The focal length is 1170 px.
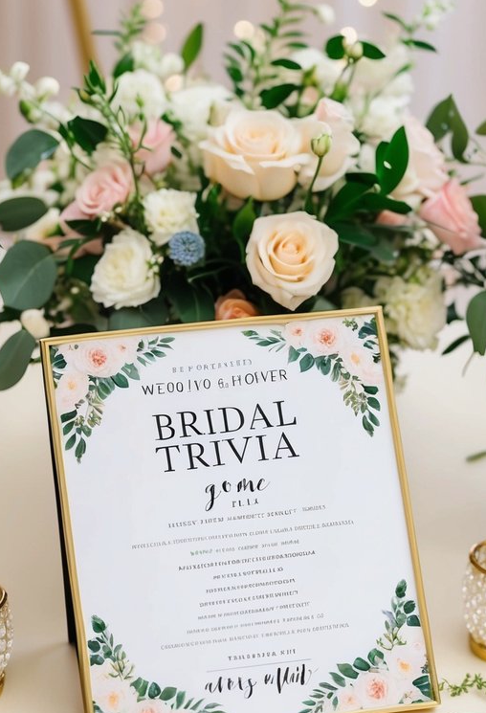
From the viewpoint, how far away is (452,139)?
1192 millimetres

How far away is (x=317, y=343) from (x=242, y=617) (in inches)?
8.5

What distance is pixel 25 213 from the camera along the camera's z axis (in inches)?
44.2

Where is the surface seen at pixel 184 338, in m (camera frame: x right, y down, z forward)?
(-0.05, -0.01, 0.90)

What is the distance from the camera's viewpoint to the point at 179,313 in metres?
1.06

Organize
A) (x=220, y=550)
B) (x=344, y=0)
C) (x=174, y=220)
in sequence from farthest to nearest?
(x=344, y=0) → (x=174, y=220) → (x=220, y=550)

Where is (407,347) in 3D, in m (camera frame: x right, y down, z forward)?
(0.17, -0.01, 1.20)

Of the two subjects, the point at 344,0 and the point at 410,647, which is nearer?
the point at 410,647

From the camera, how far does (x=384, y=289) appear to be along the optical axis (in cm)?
116

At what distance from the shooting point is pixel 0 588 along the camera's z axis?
0.88 m

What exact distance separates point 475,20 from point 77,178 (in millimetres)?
1864

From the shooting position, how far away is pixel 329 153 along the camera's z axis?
103 centimetres

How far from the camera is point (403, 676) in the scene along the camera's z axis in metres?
0.87

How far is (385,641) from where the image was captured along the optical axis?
0.87 m

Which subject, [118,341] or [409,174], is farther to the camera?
[409,174]

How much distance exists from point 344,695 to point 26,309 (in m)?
0.46

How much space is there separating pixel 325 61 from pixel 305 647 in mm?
607

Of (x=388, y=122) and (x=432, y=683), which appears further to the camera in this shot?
(x=388, y=122)

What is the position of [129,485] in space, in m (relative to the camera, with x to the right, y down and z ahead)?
(-0.08, 0.10, 0.87)

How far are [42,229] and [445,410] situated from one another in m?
0.51

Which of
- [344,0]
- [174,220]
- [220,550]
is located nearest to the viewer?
[220,550]

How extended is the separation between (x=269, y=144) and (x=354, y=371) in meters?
0.24

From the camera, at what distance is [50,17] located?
9.85 ft
